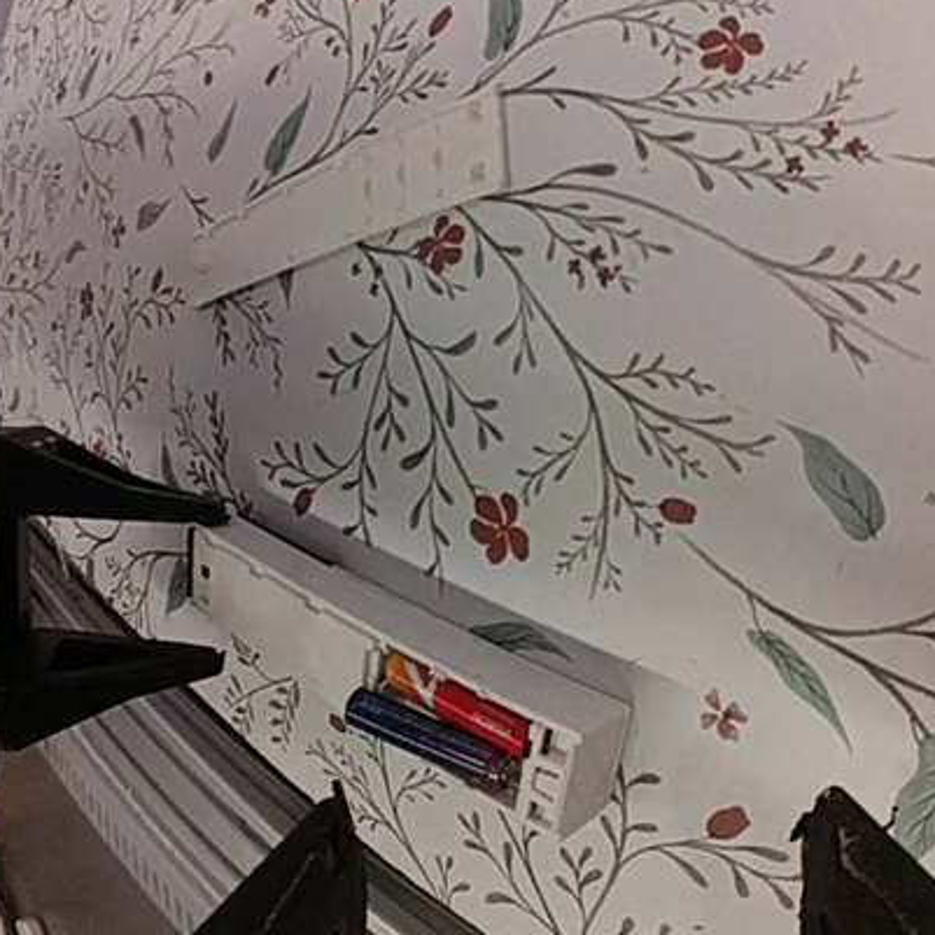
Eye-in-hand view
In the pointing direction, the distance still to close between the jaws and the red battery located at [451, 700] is 65 mm.
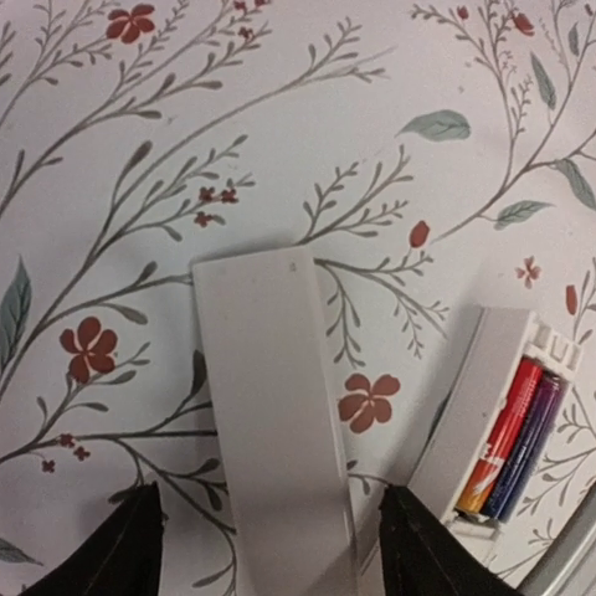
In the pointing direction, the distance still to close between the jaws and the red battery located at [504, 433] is 8 mm.
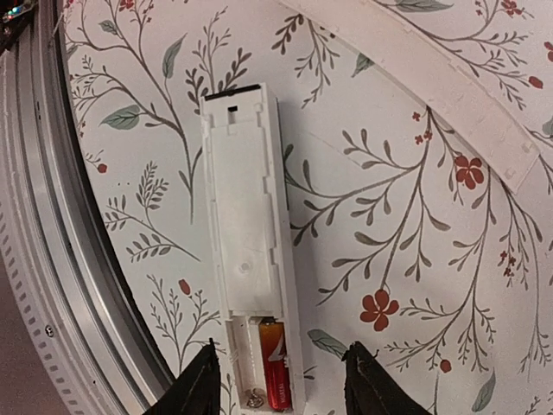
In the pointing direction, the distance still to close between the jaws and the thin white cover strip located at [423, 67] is 68 mm.
